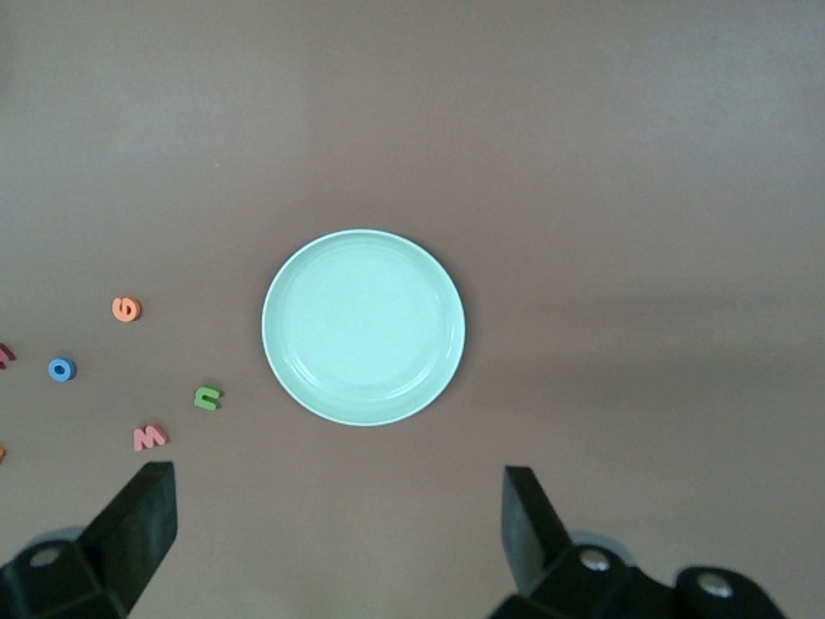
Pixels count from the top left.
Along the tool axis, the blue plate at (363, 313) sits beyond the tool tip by 0.398 m.
